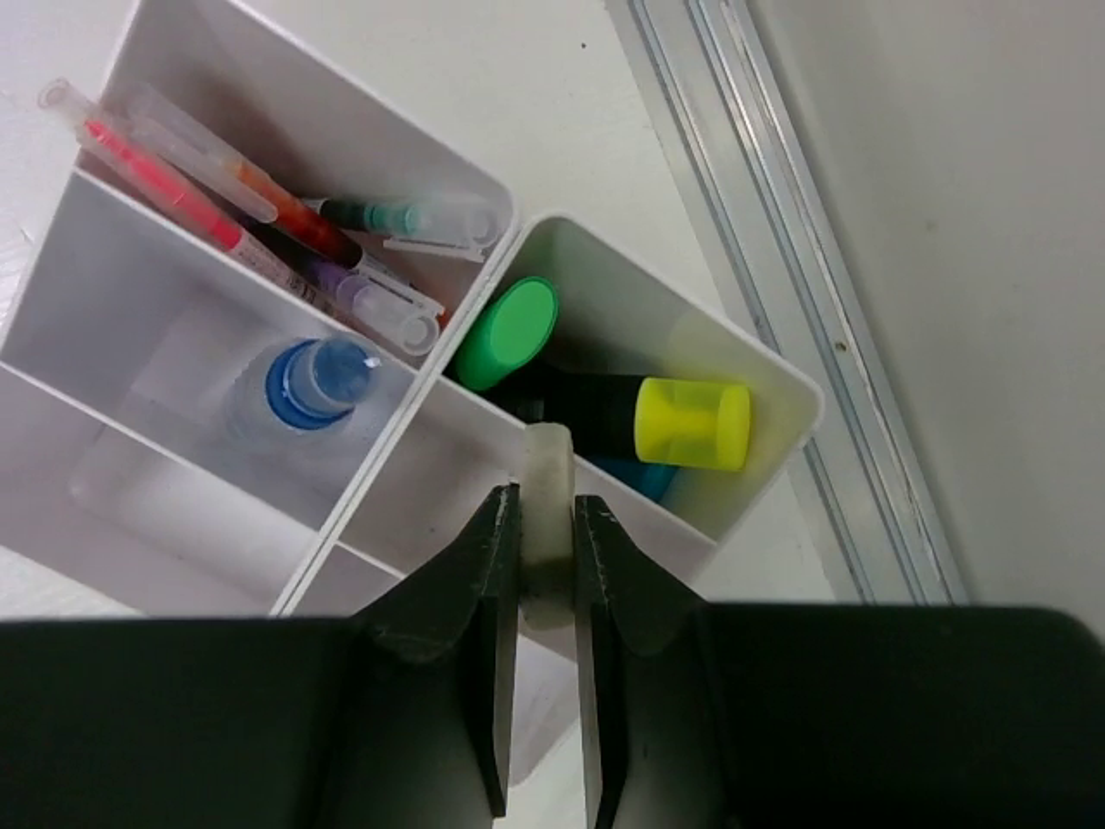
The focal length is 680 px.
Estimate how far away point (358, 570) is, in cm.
26.4
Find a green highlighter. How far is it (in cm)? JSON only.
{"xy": [511, 329], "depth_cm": 16.8}
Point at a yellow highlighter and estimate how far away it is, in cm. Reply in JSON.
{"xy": [618, 415], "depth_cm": 21.3}
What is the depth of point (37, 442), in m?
0.21
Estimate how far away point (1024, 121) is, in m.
0.28
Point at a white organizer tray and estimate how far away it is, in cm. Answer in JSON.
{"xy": [135, 323], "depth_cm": 22.7}
